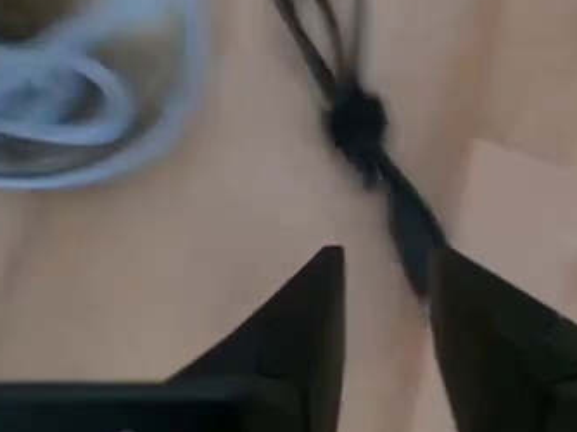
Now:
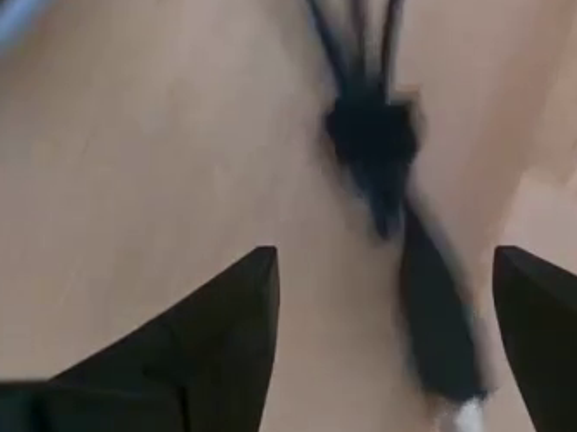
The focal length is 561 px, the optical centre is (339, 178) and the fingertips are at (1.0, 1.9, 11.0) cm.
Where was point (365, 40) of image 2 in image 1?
[342, 55]
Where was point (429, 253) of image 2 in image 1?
[405, 200]
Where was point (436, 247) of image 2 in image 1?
[413, 199]
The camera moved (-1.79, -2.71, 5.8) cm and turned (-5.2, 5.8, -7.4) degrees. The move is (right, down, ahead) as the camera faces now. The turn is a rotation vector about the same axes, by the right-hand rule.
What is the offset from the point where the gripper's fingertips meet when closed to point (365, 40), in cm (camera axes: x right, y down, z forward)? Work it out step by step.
Match in image 1: (342, 55)
Lens distortion: small
Corrected for the turn = (342, 55) rotated by (5.2, -5.8, 7.4) degrees = (304, -2)
Parallax in x = 304 - 365 = -61 px
Pixels from centre = 304 - 339 = -35 px
Depth = (focal length × move right - pixels from centre × move ahead) / parallax = (561 × (-1.79) - (-35) × 5.8) / (-61) = (-1004.19 - (-203)) / (-61) = -801.19 / (-61) = 13.1 cm
Right of the camera = (x - centre x) × depth / focal length = (365 - 339) × 13.1 / 561 = 0.6 cm
Down from the camera = (y - centre y) × depth / focal length = (40 - 178) × 13.1 / 561 = -3.2 cm
Offset = (right, down, depth) - fingertips = (0.6, -3.2, 13.1) - (1.0, 1.9, 11.0) = (-0.4, -5.1, 2.1) cm
Between the fingers? no
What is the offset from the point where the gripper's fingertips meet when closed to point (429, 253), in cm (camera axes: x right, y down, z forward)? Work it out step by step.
Match in image 1: (405, 200)
Lens distortion: small
Corrected for the turn = (405, 200) rotated by (5.2, -5.8, 7.4) degrees = (348, 154)
Parallax in y = 154 - 253 = -99 px
Pixels from centre = 154 - 178 = -24 px
Depth = (focal length × move down - pixels from centre × move ahead) / parallax = (561 × (-2.71) - (-24) × 5.8) / (-99) = (-1520.31 - (-139.2)) / (-99) = -1381.11 / (-99) = 14.0 cm
Right of the camera = (x - centre x) × depth / focal length = (429 - 339) × 14.0 / 561 = 2.2 cm
Down from the camera = (y - centre y) × depth / focal length = (253 - 178) × 14.0 / 561 = 1.9 cm
Offset = (right, down, depth) - fingertips = (2.2, 1.9, 14.0) - (1.0, 1.9, 11.0) = (1.2, 0.0, 3.0) cm
Between the fingers? no
